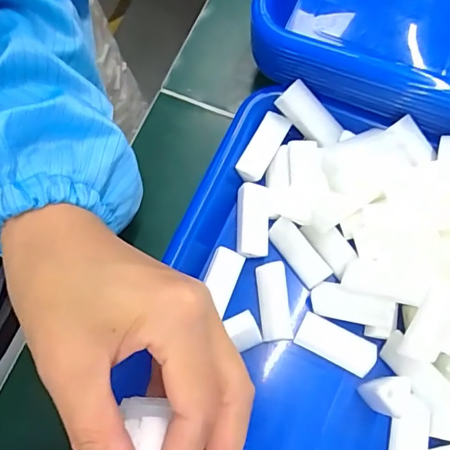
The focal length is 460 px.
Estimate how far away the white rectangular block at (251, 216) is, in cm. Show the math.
Edges: (254, 183), (252, 257)
True size: about 4.7 cm
Apparent size = sqrt((254 - 252)^2 + (257 - 183)^2) = 74 px
Depth = focal length * true size / apparent size = 460 * 4.7 / 74 = 29.2 cm
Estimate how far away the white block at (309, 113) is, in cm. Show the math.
Edges: (285, 90), (335, 144)
True size: about 4.6 cm
Apparent size = sqrt((335 - 285)^2 + (144 - 90)^2) = 74 px
Depth = focal length * true size / apparent size = 460 * 4.6 / 74 = 28.6 cm
